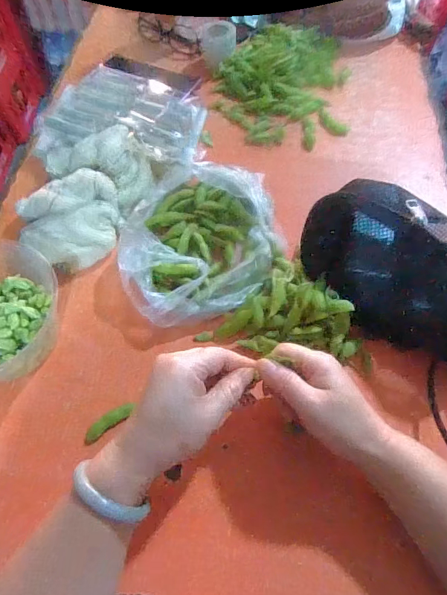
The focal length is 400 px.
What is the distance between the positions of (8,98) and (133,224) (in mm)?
1488

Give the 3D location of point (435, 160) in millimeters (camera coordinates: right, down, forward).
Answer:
(288, -187, 550)

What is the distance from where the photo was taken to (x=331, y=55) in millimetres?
648

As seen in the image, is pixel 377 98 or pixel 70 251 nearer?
pixel 70 251

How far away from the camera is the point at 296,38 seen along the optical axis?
649mm

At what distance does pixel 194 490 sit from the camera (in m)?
0.36

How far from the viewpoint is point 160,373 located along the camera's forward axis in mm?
311

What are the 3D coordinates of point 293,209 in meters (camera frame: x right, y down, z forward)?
(0.088, -0.111, 0.510)

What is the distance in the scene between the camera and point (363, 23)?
2.077 ft

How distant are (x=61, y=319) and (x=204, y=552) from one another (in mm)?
270

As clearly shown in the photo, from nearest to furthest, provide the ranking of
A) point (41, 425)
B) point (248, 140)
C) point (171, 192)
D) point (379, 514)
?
1. point (379, 514)
2. point (41, 425)
3. point (171, 192)
4. point (248, 140)

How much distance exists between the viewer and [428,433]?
38.0cm

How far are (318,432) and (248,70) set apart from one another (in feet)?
1.77

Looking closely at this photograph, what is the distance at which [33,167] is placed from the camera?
546 mm

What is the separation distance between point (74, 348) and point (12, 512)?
157mm

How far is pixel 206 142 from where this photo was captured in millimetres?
566

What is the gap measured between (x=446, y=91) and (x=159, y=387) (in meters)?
2.10

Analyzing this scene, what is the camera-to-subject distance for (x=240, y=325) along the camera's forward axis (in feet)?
1.40

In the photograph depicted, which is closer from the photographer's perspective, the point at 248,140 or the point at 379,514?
the point at 379,514

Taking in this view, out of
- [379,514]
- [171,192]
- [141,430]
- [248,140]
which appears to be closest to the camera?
[141,430]

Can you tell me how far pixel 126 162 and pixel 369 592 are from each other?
49.2 centimetres

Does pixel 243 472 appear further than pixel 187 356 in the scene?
Yes

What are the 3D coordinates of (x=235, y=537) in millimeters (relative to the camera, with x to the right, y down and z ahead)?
(11, 208, 349)
